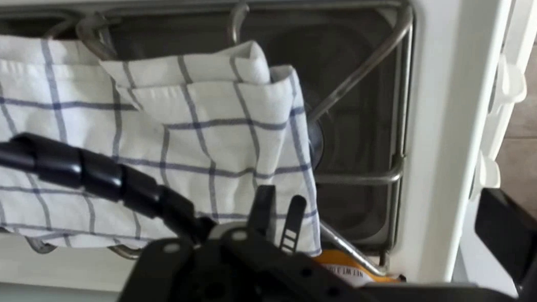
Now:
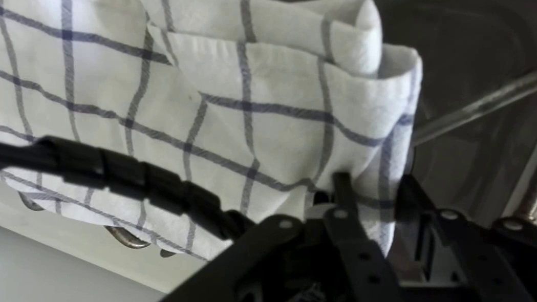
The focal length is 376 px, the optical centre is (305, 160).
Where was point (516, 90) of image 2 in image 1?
[352, 79]
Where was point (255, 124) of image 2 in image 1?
[205, 136]
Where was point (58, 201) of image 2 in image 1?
[67, 236]
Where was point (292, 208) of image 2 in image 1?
[244, 189]
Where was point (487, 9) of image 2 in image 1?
[334, 31]
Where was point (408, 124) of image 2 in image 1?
[303, 113]
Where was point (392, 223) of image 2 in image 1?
[312, 179]
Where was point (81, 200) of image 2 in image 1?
[86, 229]
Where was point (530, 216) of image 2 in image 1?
[402, 155]
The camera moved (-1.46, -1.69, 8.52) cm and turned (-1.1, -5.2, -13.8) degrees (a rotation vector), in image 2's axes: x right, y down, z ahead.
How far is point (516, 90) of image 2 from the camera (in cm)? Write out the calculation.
In image 1: (352, 79)
Lens distortion: small
Without the rotation = (352, 79) rotated by (1.1, 5.2, 13.8) degrees = (406, 88)
Shift in x = 406 − 516 = -110 px
Pixels from centre = 406 − 305 = 101 px
Depth = (focal length × move right − pixels from centre × move ahead) ÷ shift = (376 × (-1.46) − 101 × 8.52) ÷ (-110) = (-548.96 − 860.52) ÷ (-110) = -1409.48 ÷ (-110) = 12.8 cm
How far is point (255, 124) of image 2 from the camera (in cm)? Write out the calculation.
In image 1: (205, 136)
Lens distortion: small
Without the rotation = (205, 136) rotated by (1.1, 5.2, 13.8) degrees = (250, 111)
Shift in y = 111 − 124 = -13 px
Pixels from centre = 111 − 160 = -49 px
Depth = (focal length × move down − pixels from centre × move ahead) ÷ shift = (376 × (-1.69) − (-49) × 8.52) ÷ (-13) = (-635.44 − (-417.48)) ÷ (-13) = -217.96 ÷ (-13) = 16.8 cm
